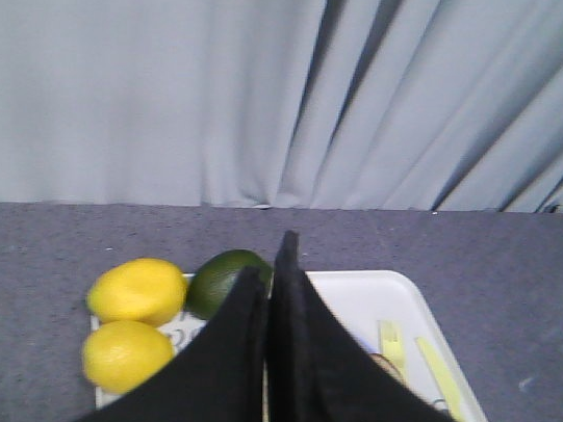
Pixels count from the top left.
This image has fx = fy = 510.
### how far pixel (530,407) from pixel (363,316)
(a) 10.3 cm
(b) 44.8 cm
(c) 21.5 cm
(d) 4.9 cm
(c)

### What distance separates pixel (51,258) from the camera?
(a) 26.8 cm
(b) 50.9 cm
(b)

### Tell me the distance from the viewpoint to pixel (363,316).
(a) 394.6 cm
(b) 59.7 cm
(c) 210.3 cm
(d) 112.1 cm
(b)

### Find which of pixel (3,344) and pixel (111,142) lies farther from the camera.
(a) pixel (3,344)
(b) pixel (111,142)
(b)

